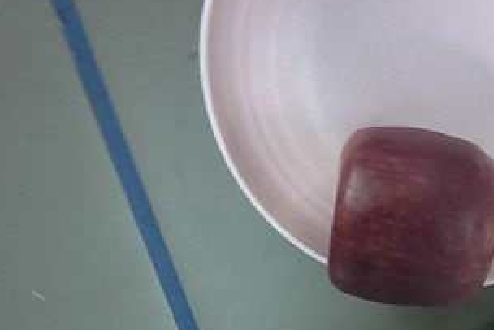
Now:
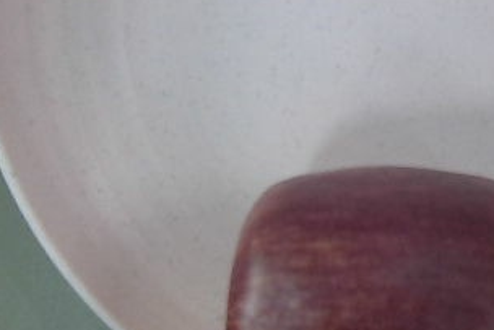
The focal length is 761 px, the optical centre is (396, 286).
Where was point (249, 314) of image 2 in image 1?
[353, 186]
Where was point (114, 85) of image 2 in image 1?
[269, 57]
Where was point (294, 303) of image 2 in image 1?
[378, 184]
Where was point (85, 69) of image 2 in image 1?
[256, 45]
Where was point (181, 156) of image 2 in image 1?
[298, 103]
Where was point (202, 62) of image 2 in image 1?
[320, 52]
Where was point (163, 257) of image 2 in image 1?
[278, 159]
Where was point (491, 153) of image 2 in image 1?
[471, 129]
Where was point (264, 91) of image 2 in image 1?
[351, 74]
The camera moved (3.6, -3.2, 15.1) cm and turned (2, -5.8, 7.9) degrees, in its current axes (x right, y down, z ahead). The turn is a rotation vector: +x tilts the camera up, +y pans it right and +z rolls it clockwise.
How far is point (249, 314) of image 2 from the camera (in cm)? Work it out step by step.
Same point in image 1: (353, 186)
Lens distortion: small
With the camera's turn undone = (353, 186) rotated by (-2, 5.8, -7.9) degrees = (418, 214)
Shift in x = 418 - 249 = 169 px
Pixels from centre = 418 - 396 = 22 px
Depth = (focal length · move right - pixels from centre · move ahead) / shift = (761 · 3.6 - 22 · 15.1) / 169 = (2739.6 - 332.2) / 169 = 2407.4 / 169 = 14.2 cm
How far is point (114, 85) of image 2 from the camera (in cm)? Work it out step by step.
Same point in image 1: (269, 57)
Lens distortion: small
With the camera's turn undone = (269, 57) rotated by (-2, 5.8, -7.9) degrees = (320, 102)
Shift in x = 320 - 114 = 206 px
Pixels from centre = 320 - 396 = -76 px
Depth = (focal length · move right - pixels from centre · move ahead) / shift = (761 · 3.6 - (-76) · 15.1) / 206 = (2739.6 - (-1147.6)) / 206 = 3887.2 / 206 = 18.9 cm
